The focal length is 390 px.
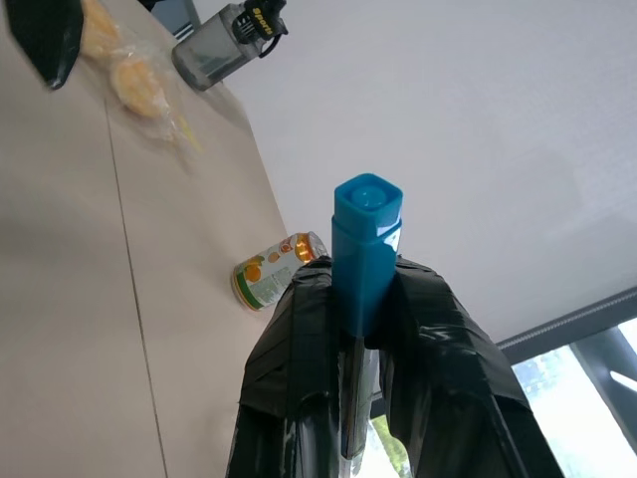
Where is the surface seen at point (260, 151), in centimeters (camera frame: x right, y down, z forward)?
(-12.0, -19.4, 87.1)

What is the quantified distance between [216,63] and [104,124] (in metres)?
0.311

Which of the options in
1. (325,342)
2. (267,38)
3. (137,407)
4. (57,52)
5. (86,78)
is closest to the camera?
(325,342)

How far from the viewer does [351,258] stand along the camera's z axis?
7.0cm

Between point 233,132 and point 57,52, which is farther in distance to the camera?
point 233,132

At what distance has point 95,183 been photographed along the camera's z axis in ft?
1.034

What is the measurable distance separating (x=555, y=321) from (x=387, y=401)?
69.1 centimetres

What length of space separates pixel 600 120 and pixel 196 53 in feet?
2.307

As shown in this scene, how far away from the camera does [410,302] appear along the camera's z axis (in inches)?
2.70

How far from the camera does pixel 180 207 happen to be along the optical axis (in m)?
0.406

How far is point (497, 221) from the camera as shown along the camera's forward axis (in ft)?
2.359

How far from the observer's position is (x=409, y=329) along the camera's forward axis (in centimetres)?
6.6

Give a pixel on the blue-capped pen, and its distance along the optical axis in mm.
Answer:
(365, 261), 69 mm

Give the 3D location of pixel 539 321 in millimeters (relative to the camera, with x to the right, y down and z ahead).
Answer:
(386, 140, 669)

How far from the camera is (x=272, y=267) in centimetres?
41.9

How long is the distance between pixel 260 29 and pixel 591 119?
1.950 feet

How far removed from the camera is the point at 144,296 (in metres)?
0.295

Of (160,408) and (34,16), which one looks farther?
(160,408)
